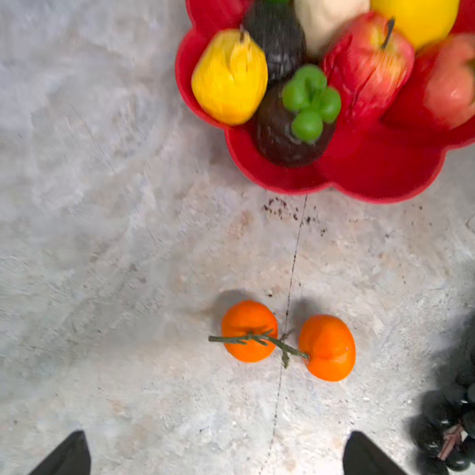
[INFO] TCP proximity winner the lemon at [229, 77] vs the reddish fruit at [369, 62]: The lemon
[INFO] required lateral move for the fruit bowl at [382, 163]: Right
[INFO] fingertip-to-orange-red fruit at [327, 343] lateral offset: Right: 79mm
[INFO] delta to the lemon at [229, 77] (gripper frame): Right: 13mm, then up: 102mm, then forward: 180mm
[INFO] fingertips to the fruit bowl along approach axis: 195mm
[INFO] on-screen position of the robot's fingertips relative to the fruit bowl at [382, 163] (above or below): Below
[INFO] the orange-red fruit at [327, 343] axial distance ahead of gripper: 105mm
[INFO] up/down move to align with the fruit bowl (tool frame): Up: 47mm
